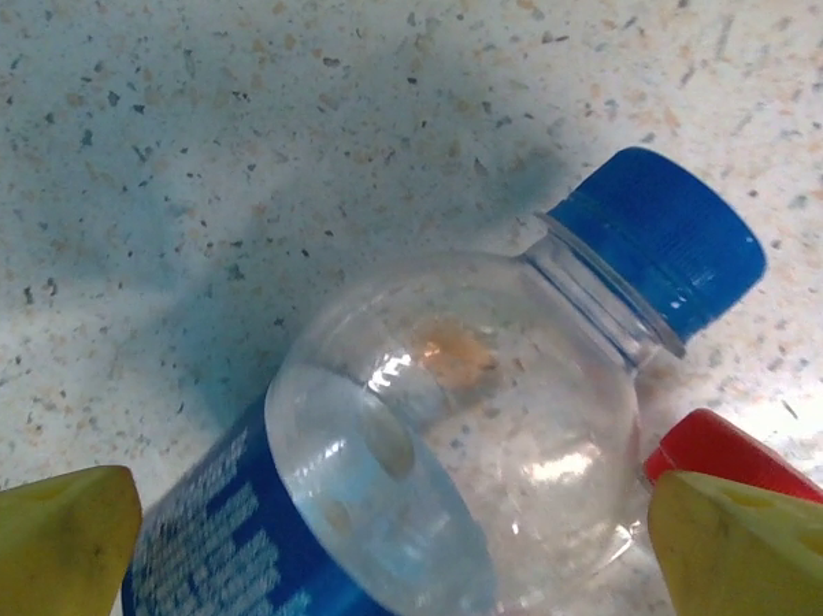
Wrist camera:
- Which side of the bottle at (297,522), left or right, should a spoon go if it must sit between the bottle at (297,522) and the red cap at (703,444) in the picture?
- right
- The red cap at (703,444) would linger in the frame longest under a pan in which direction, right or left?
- right
